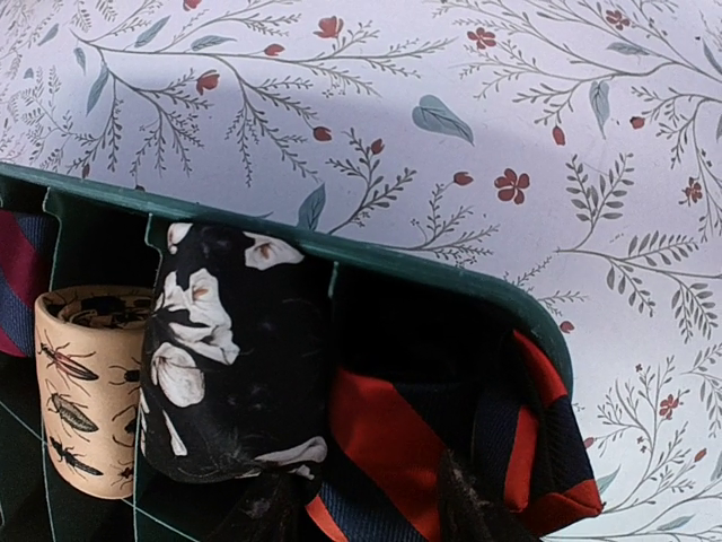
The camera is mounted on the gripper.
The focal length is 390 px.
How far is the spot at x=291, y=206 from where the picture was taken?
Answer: 17.8 cm
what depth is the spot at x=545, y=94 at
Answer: 16.2 cm
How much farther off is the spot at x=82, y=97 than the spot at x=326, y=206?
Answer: 2.9 cm
